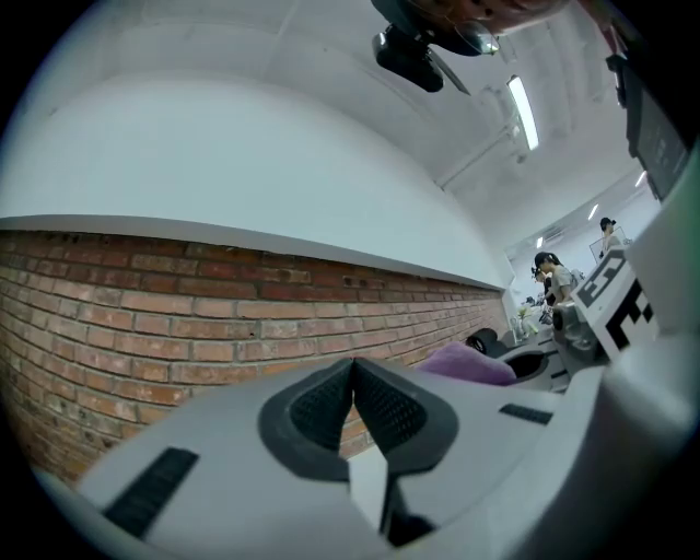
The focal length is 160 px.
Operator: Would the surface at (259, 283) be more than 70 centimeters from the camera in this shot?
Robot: No.
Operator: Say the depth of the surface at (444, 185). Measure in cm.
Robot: Approx. 182.5 centimeters.
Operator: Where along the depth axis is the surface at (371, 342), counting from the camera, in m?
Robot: Approx. 0.586 meters.
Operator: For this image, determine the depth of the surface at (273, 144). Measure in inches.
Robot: Approx. 20.3 inches.
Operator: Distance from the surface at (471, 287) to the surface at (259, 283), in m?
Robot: Approx. 1.773 meters.
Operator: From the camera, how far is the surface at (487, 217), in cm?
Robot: Approx. 265.9 centimeters.
